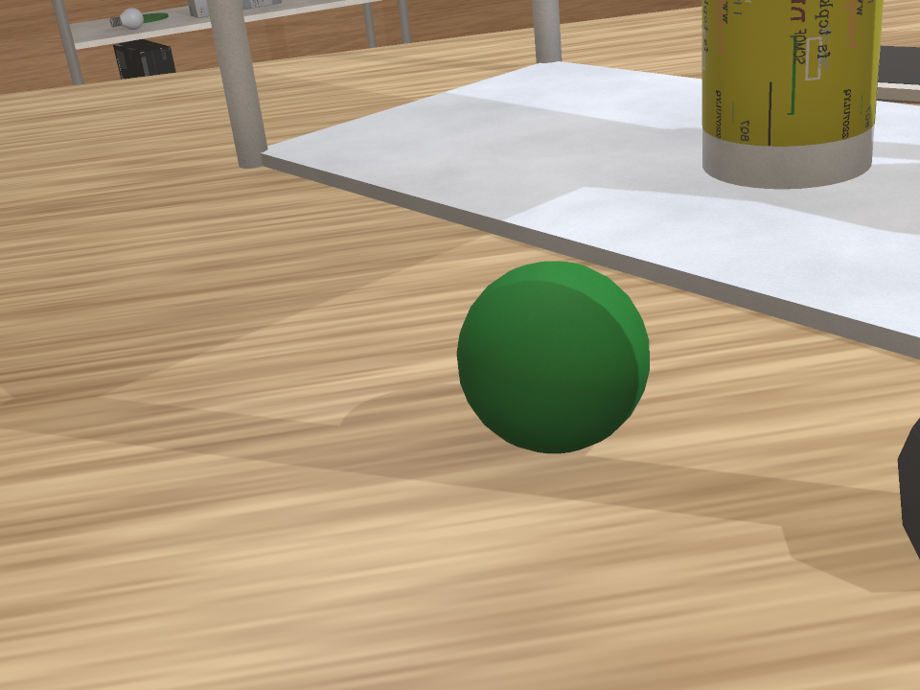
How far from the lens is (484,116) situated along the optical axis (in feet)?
1.629

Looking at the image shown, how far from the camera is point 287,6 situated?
6.678ft

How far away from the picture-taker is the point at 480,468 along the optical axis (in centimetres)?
24.4

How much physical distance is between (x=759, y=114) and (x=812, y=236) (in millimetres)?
55

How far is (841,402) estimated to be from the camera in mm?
254

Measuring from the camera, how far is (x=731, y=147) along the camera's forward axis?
0.374 m

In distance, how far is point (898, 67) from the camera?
49.2 centimetres

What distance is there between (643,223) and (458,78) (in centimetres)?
27.4

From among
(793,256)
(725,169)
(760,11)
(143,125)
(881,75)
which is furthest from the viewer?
(143,125)

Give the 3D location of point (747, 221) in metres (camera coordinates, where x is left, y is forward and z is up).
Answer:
(-0.091, 0.347, 0.039)

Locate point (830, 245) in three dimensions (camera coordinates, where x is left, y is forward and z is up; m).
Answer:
(-0.110, 0.322, 0.029)

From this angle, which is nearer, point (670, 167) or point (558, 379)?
point (558, 379)

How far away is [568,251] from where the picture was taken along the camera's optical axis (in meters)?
0.350

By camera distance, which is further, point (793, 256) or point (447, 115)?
point (447, 115)

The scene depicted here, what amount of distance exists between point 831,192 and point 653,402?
0.467ft

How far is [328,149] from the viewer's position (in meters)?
0.473

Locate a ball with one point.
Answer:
(553, 356)

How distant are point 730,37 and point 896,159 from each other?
0.261 ft
